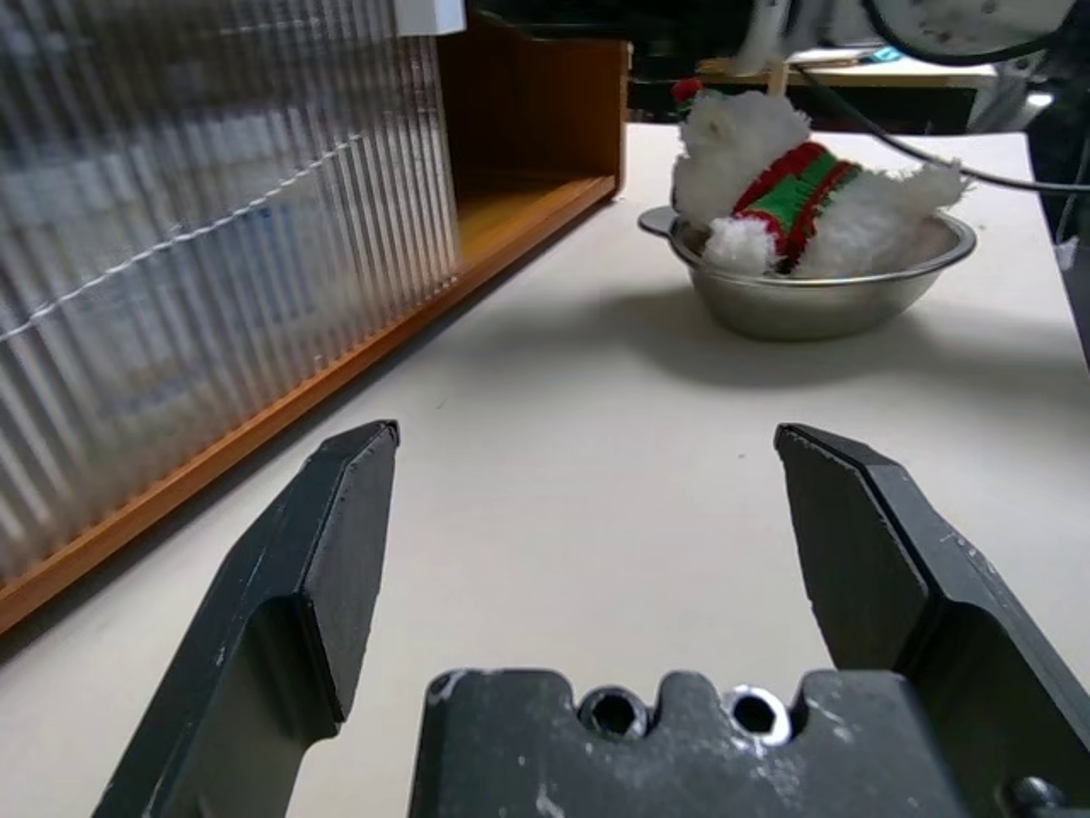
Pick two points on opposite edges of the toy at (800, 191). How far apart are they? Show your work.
True size ≈ 12.2 cm
Endpoints: (675, 170), (928, 214)
Apparent size = sqrt((928 - 675)^2 + (214 - 170)^2) = 257 px
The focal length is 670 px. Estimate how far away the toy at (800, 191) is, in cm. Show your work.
Depth = focal length * true size / apparent size = 670 * 12.2 / 257 = 31.8 cm
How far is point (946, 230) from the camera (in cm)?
32.2
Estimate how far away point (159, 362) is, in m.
0.21
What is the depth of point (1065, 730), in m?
0.06
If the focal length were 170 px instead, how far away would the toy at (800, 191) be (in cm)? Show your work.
Depth = focal length * true size / apparent size = 170 * 12.2 / 257 = 8.1 cm
